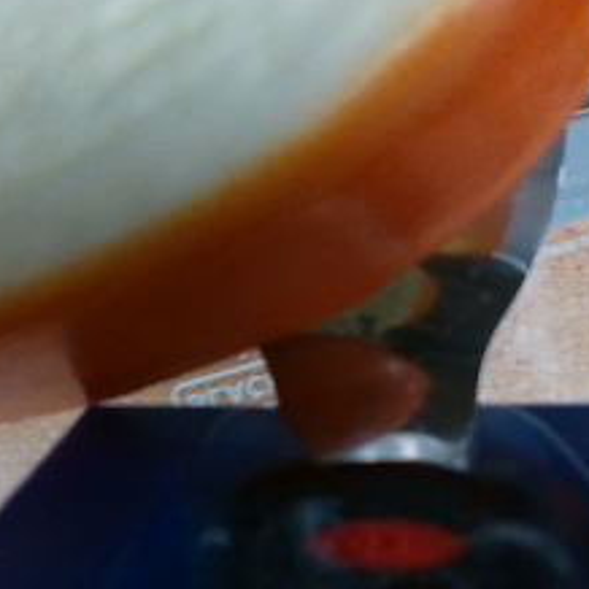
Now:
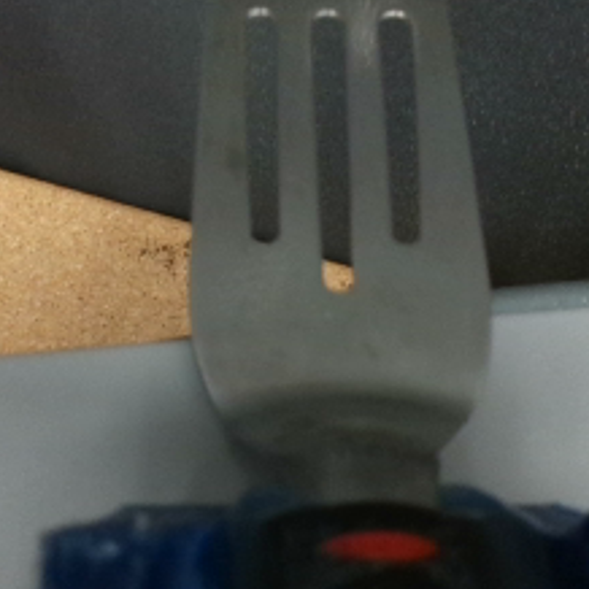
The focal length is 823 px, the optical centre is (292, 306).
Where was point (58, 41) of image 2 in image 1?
out of view
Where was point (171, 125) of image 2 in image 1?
out of view
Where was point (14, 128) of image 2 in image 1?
out of view
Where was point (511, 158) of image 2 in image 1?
out of view
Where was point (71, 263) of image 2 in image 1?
out of view
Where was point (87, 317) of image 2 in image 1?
out of view
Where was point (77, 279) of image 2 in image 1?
out of view
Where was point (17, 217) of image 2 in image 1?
out of view
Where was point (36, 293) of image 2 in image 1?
out of view
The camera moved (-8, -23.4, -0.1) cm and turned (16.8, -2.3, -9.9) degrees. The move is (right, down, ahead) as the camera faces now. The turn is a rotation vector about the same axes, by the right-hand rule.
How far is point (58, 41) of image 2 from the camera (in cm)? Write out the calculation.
Match in image 1: out of view, so can't triangulate
Estimated depth ≈ 32.4 cm
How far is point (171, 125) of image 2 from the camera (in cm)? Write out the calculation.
Match in image 1: out of view, so can't triangulate
Estimated depth ≈ 34.9 cm
